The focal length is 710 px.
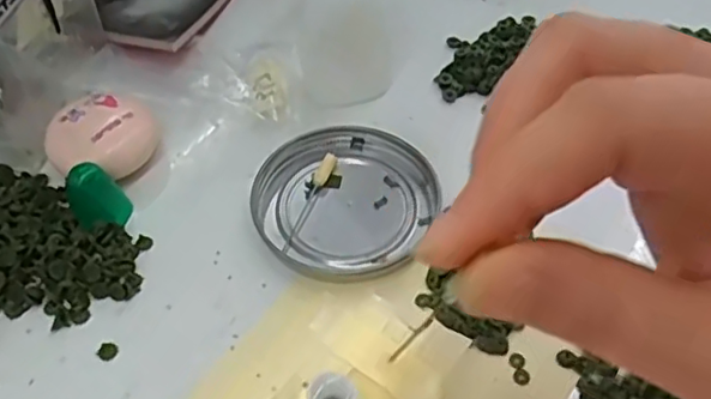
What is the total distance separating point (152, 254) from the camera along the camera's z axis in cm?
29.9

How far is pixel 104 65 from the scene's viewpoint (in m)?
0.364

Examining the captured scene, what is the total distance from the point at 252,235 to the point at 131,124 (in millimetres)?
78

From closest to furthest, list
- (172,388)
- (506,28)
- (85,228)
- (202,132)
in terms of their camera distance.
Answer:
1. (172,388)
2. (85,228)
3. (202,132)
4. (506,28)

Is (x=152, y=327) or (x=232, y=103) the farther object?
(x=232, y=103)

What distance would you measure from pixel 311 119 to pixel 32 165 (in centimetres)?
13.0

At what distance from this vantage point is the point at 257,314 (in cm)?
28.0

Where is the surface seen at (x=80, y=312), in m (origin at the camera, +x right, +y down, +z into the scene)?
(-0.109, 0.045, 0.280)

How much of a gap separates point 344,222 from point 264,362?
7.2cm

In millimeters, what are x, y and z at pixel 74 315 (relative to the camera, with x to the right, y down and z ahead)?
(-111, 46, 279)

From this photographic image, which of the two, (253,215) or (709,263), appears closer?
(709,263)

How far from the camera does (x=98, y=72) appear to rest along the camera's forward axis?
0.361m

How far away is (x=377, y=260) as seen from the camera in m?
0.294

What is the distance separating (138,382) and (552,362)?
154 mm

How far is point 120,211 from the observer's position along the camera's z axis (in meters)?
0.307

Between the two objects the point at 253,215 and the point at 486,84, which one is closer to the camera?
the point at 253,215

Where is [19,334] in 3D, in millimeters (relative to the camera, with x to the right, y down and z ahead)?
(-131, 53, 275)

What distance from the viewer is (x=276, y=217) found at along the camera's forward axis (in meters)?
0.305

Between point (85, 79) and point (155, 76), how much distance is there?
0.112ft

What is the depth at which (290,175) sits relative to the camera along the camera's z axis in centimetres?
32.1

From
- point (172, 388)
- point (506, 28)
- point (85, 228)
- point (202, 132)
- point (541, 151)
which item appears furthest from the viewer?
point (506, 28)

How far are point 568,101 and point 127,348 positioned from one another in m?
0.203

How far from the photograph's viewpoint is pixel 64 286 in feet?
0.922
